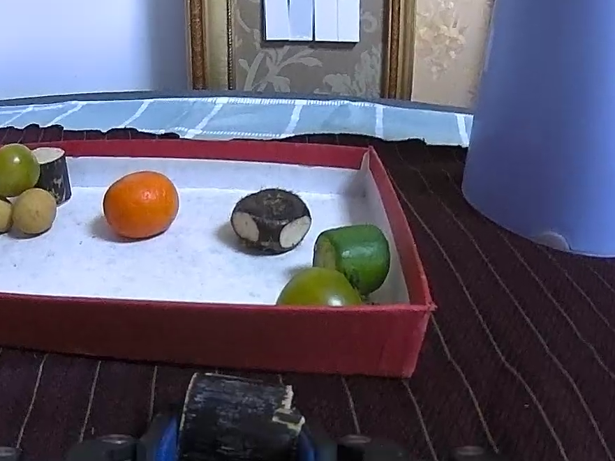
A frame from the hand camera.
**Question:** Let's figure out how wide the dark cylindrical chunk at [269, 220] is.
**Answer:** Somewhere near 39 millimetres.

